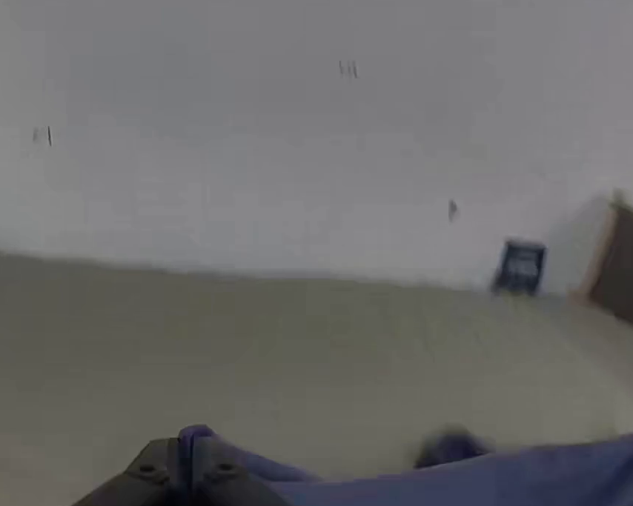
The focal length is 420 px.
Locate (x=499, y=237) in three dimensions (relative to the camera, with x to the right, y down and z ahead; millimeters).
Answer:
(517, -45, 1133)

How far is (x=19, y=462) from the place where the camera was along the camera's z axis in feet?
1.02

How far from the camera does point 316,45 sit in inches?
32.66

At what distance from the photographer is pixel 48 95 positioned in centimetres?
72.1

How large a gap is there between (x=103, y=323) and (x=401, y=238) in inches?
28.79

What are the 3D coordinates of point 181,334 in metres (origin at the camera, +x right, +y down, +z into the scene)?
(-0.204, 0.126, 0.613)

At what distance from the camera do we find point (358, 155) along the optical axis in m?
0.95

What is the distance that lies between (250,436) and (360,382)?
20.3cm

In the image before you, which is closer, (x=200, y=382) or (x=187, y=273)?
(x=200, y=382)

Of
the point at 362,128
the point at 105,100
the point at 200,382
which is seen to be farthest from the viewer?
the point at 362,128

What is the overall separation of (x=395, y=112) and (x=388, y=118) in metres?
0.02

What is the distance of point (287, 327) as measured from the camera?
0.70m

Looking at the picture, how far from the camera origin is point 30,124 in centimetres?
73.2

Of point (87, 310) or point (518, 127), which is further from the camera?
point (518, 127)

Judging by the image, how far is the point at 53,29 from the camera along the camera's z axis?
0.67m

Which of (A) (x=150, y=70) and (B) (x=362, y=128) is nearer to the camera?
(A) (x=150, y=70)

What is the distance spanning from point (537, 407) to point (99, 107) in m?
0.99

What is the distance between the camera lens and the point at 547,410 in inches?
23.85

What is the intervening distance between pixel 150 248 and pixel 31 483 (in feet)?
2.21

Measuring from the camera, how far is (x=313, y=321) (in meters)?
0.74

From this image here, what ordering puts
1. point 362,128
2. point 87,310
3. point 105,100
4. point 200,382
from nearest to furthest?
point 200,382 < point 87,310 < point 105,100 < point 362,128

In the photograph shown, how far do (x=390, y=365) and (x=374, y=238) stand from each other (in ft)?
1.44

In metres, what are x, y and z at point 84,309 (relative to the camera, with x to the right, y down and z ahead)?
(-0.378, 0.094, 0.612)
